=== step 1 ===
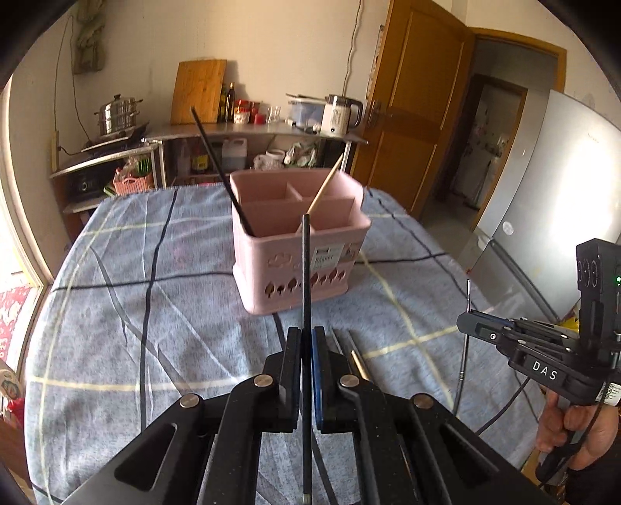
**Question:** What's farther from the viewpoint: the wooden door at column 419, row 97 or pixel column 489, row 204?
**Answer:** Pixel column 489, row 204, it's more distant.

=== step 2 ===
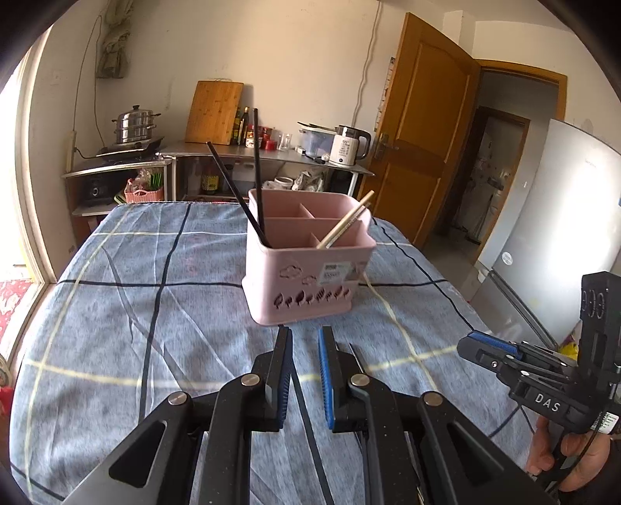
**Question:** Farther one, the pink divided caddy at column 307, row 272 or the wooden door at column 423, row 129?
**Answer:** The wooden door is deeper.

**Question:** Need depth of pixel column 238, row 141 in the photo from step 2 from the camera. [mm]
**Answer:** 1335 millimetres from the camera.

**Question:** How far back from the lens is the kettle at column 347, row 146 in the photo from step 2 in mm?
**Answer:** Close to 1165 millimetres.

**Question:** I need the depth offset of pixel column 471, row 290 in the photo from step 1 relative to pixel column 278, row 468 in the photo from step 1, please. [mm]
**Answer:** Roughly 215 millimetres farther from the camera.

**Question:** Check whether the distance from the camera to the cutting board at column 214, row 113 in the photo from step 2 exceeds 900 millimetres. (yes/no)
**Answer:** Yes.

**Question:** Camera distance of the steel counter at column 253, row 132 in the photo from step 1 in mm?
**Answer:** It's 1017 millimetres away.

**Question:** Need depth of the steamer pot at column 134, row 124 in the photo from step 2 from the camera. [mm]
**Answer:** About 853 millimetres.

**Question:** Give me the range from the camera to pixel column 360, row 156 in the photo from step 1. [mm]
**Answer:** Roughly 1368 millimetres from the viewpoint.

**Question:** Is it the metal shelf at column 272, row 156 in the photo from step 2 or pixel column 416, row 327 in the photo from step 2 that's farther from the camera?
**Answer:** The more distant is the metal shelf at column 272, row 156 in the photo from step 2.

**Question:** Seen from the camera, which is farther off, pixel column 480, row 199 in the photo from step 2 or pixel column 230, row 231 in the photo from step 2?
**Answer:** My answer is pixel column 480, row 199 in the photo from step 2.

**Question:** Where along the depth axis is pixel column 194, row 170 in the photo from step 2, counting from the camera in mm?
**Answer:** I'd say 1288 millimetres.

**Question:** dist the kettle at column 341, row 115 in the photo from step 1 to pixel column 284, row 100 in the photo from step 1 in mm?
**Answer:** Around 502 millimetres.

